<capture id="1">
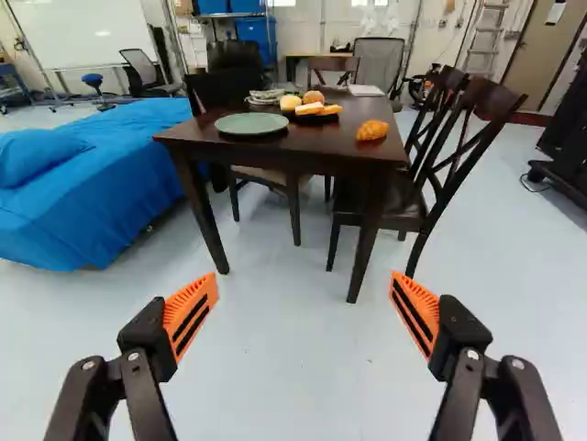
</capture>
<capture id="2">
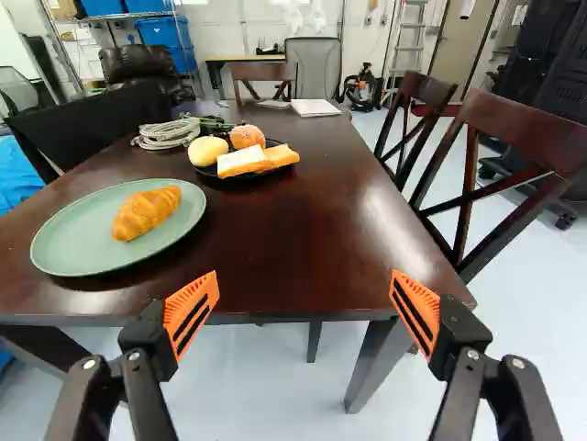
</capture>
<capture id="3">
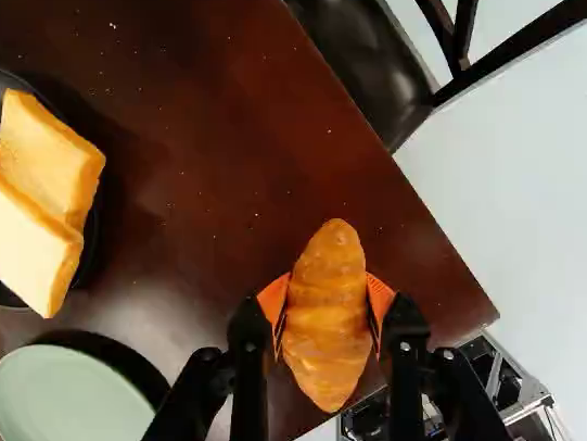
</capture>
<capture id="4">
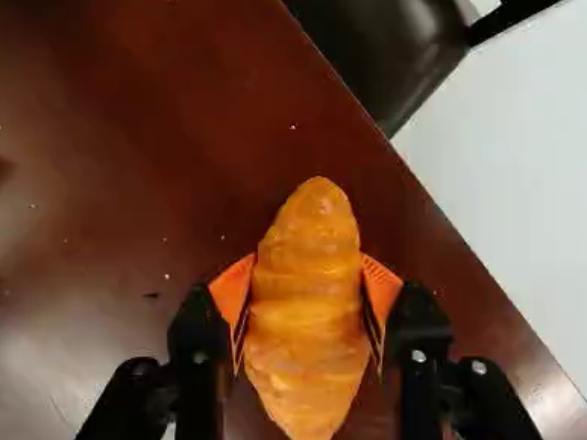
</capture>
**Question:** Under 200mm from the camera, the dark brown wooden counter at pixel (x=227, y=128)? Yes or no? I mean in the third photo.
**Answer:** No.

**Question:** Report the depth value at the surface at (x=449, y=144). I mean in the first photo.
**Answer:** Roughly 2626mm.

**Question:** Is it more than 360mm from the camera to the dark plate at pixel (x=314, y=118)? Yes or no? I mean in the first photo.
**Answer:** Yes.

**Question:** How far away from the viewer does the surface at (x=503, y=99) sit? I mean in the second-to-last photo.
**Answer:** It's about 841mm away.

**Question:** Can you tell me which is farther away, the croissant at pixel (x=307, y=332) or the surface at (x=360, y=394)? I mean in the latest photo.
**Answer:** I think the surface at (x=360, y=394).

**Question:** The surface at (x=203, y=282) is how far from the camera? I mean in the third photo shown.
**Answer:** About 290mm from the camera.

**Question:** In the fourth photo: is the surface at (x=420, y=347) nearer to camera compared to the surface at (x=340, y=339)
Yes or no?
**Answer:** Yes.

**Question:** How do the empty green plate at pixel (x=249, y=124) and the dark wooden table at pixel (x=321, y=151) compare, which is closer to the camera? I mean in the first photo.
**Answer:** the dark wooden table

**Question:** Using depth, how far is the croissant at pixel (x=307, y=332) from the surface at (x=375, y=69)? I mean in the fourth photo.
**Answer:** It comes to 408mm.

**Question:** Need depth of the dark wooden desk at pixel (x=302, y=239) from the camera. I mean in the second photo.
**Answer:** I'd say 345mm.

